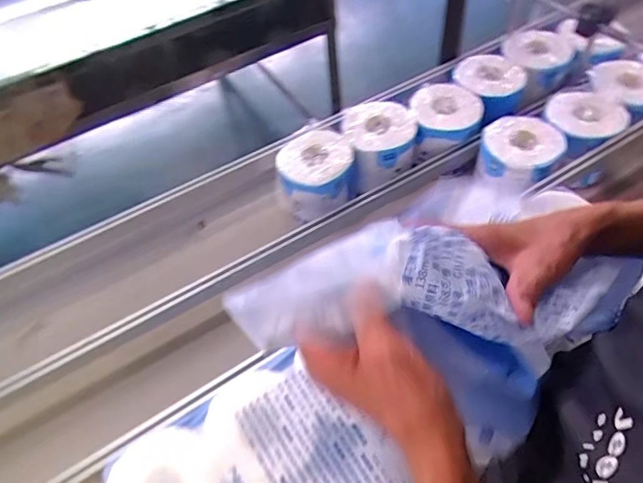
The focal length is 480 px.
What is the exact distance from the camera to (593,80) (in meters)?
0.784

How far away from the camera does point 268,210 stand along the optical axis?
2.773ft

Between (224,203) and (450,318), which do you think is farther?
(224,203)

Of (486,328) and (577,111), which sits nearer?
(486,328)

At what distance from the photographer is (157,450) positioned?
477 millimetres

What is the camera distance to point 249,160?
0.777 meters

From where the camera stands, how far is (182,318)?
67.5 centimetres

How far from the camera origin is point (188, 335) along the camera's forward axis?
2.316ft

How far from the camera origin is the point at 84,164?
6.361 feet

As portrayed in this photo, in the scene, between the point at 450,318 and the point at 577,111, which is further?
the point at 577,111

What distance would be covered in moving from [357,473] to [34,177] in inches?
62.17

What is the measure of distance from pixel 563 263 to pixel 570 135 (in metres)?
0.423

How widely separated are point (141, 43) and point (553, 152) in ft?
5.042

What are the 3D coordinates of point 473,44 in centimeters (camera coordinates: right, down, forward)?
(32.5, -42.1, 101.6)

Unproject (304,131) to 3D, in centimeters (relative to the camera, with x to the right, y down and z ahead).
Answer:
(-2.9, -18.4, 79.9)

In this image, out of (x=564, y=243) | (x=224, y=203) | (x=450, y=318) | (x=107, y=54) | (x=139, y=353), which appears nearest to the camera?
(x=450, y=318)

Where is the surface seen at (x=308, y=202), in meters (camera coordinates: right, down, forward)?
(-0.021, -0.061, 0.745)

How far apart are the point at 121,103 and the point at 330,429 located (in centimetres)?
146.0

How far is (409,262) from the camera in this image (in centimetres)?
31.6

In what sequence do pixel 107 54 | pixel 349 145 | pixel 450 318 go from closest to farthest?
pixel 450 318 < pixel 349 145 < pixel 107 54

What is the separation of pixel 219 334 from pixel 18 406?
0.865 ft

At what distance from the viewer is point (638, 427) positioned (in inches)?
8.37

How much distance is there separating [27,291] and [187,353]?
0.284 meters
